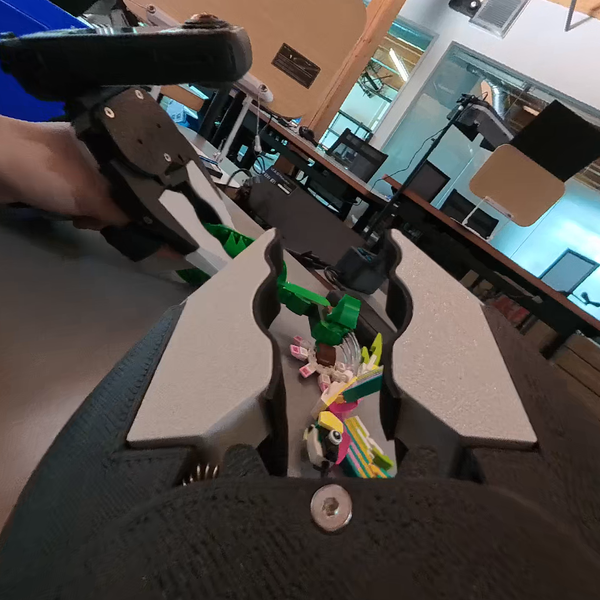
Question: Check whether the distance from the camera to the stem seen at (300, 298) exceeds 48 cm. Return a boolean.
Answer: False

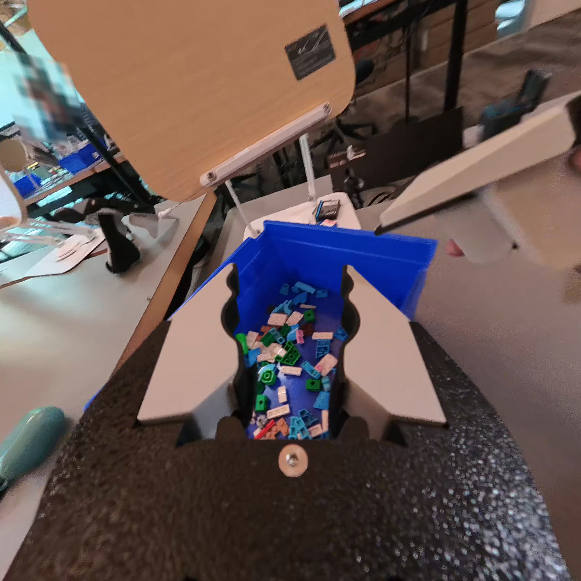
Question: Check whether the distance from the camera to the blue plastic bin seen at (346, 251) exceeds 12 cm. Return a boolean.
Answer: True

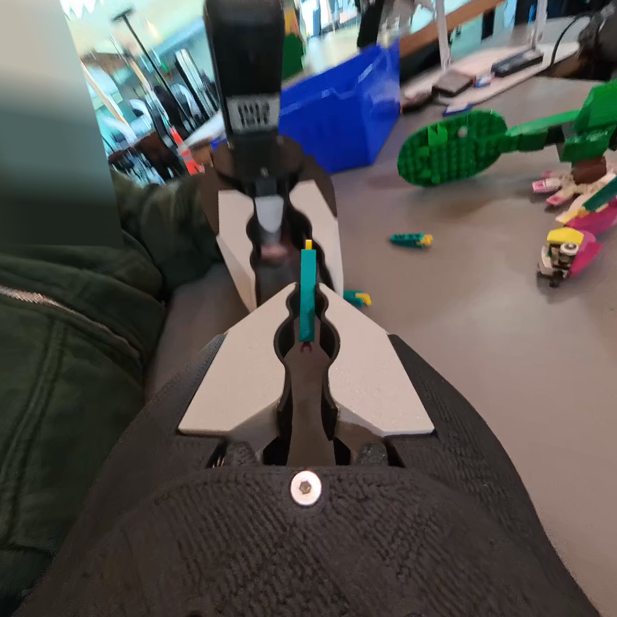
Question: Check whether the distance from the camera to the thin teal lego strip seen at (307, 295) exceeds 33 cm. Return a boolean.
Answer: False

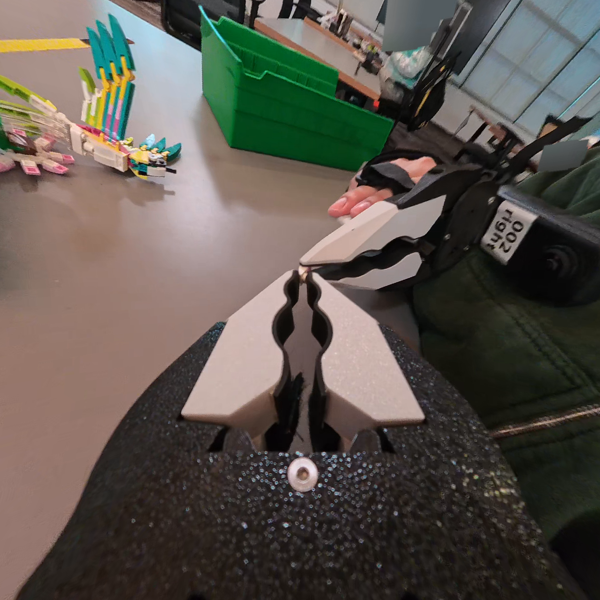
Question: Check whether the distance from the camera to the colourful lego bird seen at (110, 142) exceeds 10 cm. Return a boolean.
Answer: True

